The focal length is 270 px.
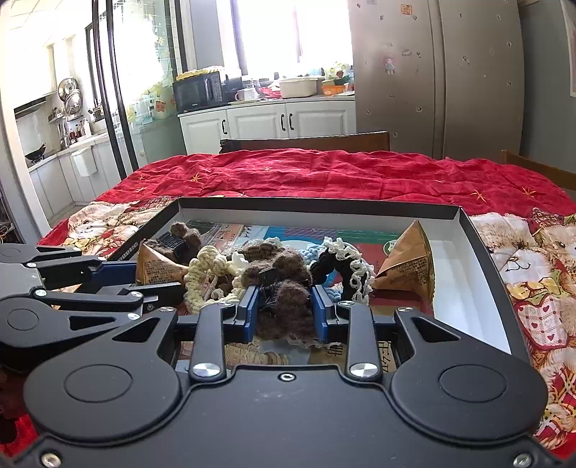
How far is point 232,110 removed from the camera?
173.6cm

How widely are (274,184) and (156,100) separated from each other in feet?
6.481

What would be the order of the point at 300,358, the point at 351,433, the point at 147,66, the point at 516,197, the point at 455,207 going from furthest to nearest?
the point at 147,66 > the point at 516,197 > the point at 455,207 > the point at 300,358 > the point at 351,433

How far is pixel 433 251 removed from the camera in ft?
0.731

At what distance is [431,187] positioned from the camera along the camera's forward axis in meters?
0.350

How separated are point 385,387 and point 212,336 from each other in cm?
4.9

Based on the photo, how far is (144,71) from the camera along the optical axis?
1.627 m

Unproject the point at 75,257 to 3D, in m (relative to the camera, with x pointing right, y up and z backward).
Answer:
(-0.159, -0.023, -0.154)

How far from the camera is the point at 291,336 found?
0.137 m

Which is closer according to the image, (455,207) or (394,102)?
(455,207)

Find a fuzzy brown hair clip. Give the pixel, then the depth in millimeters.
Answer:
(288,288), 130 millimeters

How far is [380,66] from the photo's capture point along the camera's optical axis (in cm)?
102.2

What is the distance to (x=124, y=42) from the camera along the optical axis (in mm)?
1368

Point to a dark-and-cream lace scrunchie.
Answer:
(345, 266)

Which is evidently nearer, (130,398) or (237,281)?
(130,398)

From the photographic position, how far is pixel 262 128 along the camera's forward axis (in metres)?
1.740

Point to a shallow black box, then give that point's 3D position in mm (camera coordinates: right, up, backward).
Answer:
(324, 207), at (37, 20, -266)

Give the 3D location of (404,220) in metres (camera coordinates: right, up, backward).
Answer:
(0.116, 0.006, -0.245)

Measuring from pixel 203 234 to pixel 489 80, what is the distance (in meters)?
1.378

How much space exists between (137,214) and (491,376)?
0.444 meters
